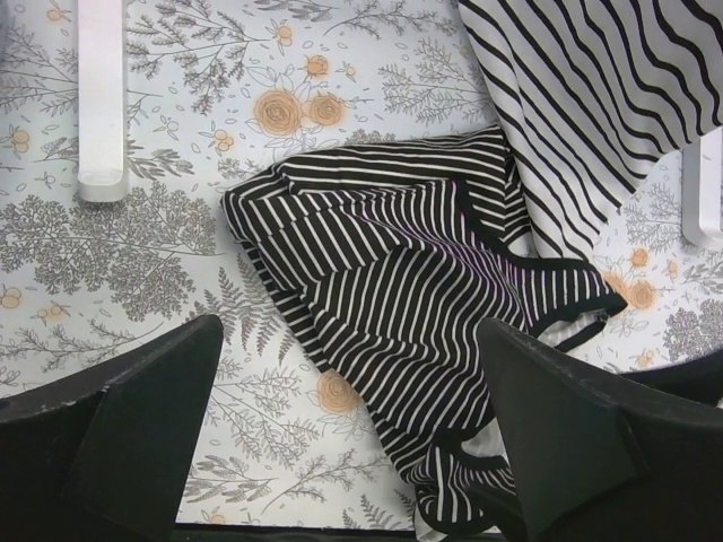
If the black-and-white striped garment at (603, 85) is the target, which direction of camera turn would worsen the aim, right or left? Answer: left
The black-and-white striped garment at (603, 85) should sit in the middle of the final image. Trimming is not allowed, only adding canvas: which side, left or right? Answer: right
